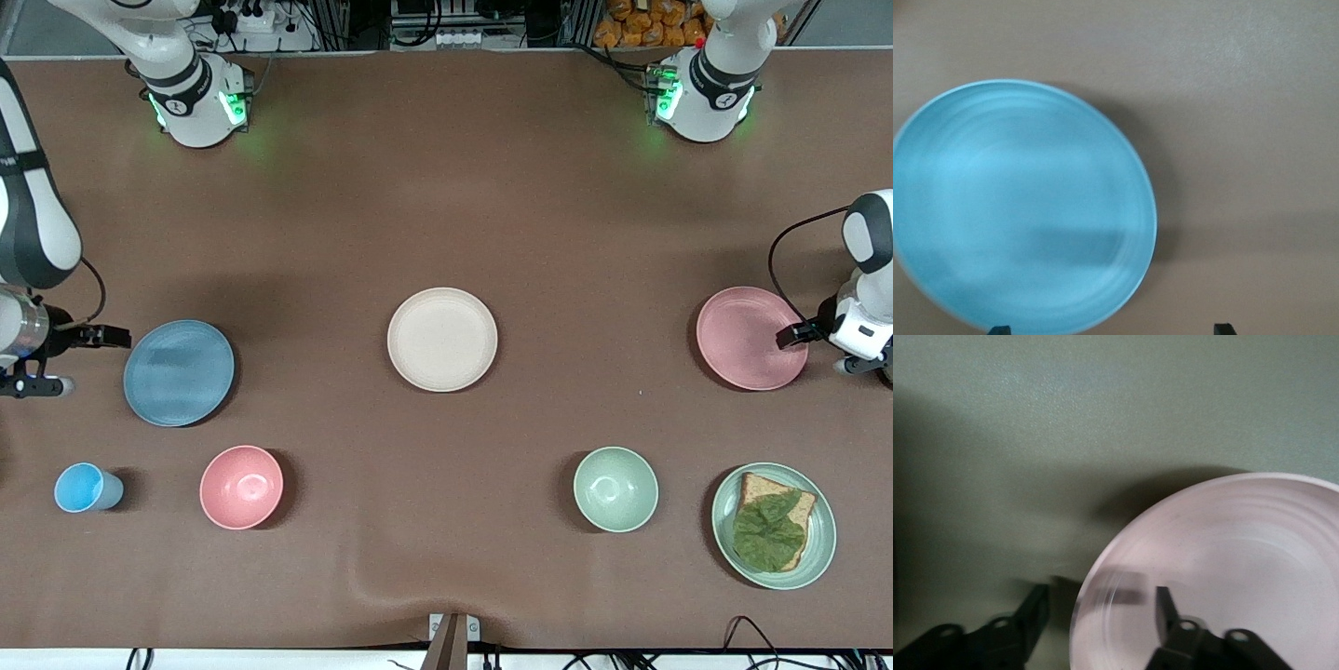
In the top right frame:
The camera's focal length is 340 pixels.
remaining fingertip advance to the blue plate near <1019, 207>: 11.5 centimeters
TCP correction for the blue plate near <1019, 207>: 8.2 centimeters to the left / 4.4 centimeters up
